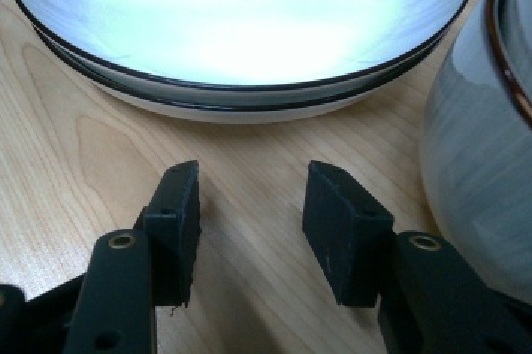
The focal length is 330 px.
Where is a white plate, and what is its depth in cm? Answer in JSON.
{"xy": [241, 41], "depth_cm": 14.5}
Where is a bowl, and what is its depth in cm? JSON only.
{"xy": [478, 159], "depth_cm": 6.1}
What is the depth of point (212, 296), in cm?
9.8
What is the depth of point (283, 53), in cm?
13.9
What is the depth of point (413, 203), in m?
0.113
